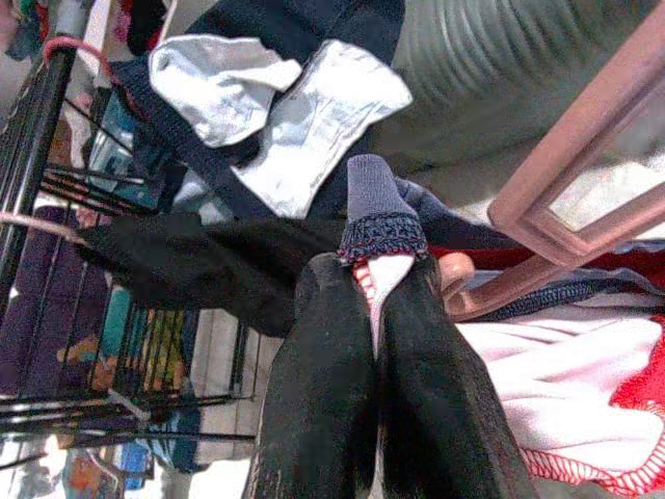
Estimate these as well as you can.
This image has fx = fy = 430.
**Question:** What is the distance between the point at (299, 42) and the point at (264, 25), measured point to point?
Options: 15.0 centimeters | 3.8 centimeters | 7.5 centimeters | 29.8 centimeters
**Answer:** 3.8 centimeters

**Question:** Which sits in front relative to the camera, the point at (181, 52) or the point at (387, 358)?
Options: the point at (181, 52) | the point at (387, 358)
**Answer:** the point at (387, 358)

**Question:** Let me know how far beyond the point at (308, 370) the point at (299, 42) sits along the viewing direction.
Options: 36.9 centimeters | 68.6 centimeters
**Answer:** 36.9 centimeters

